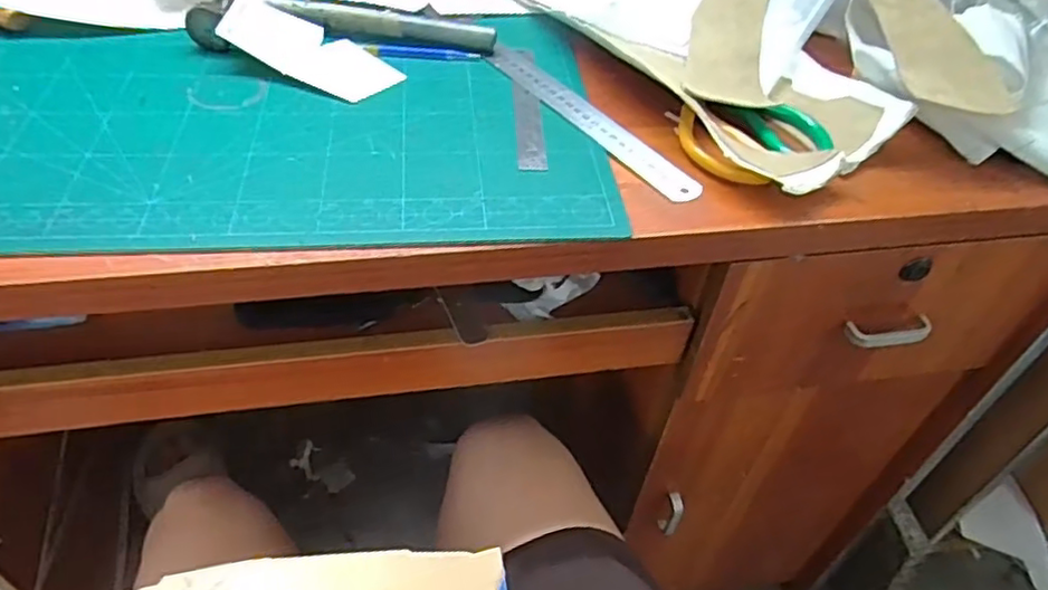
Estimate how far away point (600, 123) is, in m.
0.525
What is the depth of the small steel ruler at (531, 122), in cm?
53.1
